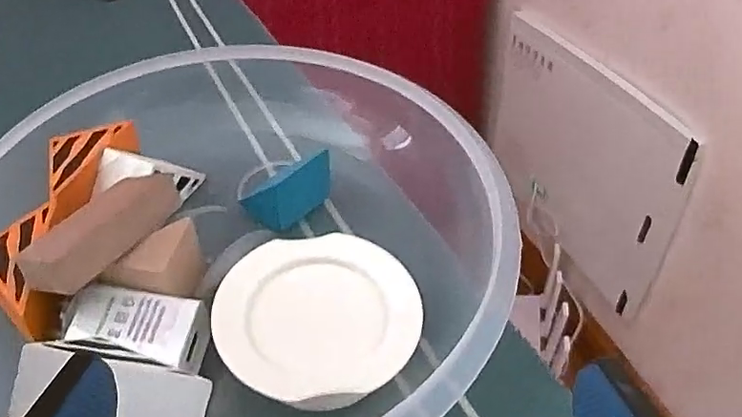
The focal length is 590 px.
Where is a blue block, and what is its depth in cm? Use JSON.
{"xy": [300, 185], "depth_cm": 23.1}
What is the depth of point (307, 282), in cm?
19.2
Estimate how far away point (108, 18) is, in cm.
40.8
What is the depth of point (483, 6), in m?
0.934
